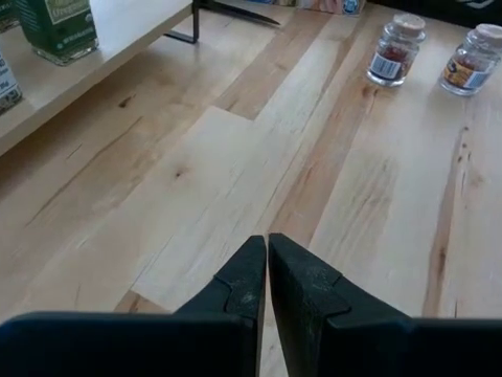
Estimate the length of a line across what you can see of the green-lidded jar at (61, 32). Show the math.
Real size ≈ 5.5 cm
Edges: (24, 32), (95, 32)
Apparent size = 95 − 24 = 71 px
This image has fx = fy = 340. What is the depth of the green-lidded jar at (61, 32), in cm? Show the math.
Depth = focal length × real size ÷ apparent size = 340 × 5.5 ÷ 71 = 26.3 cm
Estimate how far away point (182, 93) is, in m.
0.327
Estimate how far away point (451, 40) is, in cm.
42.7
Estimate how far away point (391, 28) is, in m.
0.323
